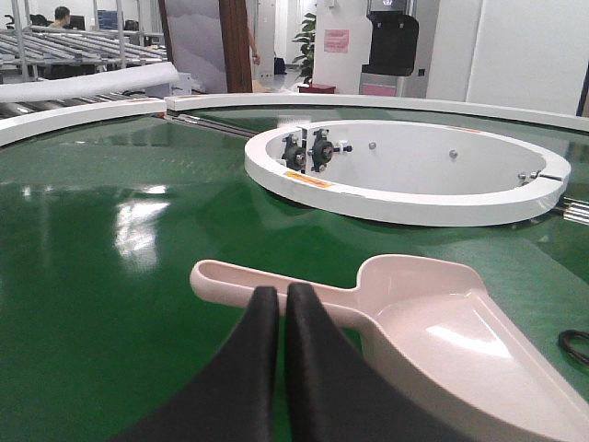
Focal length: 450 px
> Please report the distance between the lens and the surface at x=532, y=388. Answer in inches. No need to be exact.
13 inches
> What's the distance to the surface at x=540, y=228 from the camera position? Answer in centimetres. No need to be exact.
63 centimetres
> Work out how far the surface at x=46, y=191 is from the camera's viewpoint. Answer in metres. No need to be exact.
0.69 metres
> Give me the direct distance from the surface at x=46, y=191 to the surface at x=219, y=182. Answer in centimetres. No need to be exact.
26 centimetres
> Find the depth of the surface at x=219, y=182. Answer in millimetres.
761 millimetres
